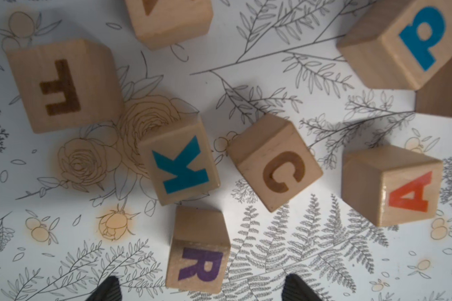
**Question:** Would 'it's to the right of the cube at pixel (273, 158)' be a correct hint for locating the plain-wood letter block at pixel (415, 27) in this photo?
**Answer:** yes

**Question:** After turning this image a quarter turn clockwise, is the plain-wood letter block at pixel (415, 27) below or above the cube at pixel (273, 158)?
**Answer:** below

